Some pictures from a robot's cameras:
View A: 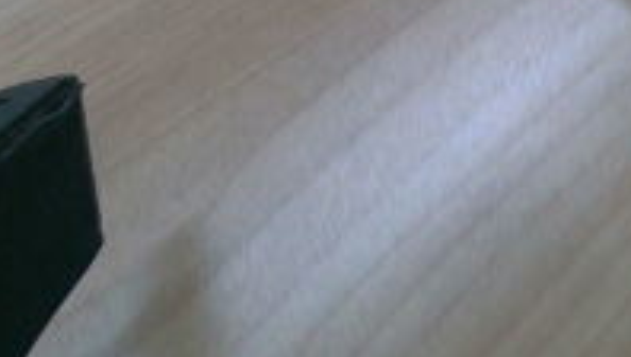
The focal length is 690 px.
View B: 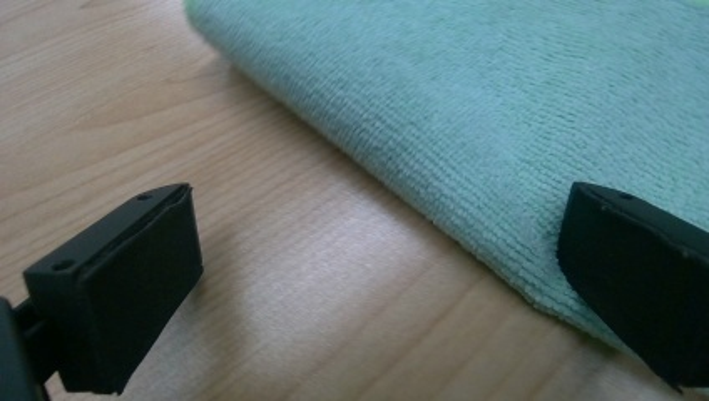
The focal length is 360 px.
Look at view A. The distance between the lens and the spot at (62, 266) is 8.4 centimetres.
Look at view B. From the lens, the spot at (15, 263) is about 10.0 centimetres away.
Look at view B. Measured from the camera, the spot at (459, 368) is 8.8 centimetres away.
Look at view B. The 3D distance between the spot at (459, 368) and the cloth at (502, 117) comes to 6.7 centimetres.
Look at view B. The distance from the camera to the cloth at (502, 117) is 10.0 centimetres.
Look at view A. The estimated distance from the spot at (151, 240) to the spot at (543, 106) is 7.4 centimetres.
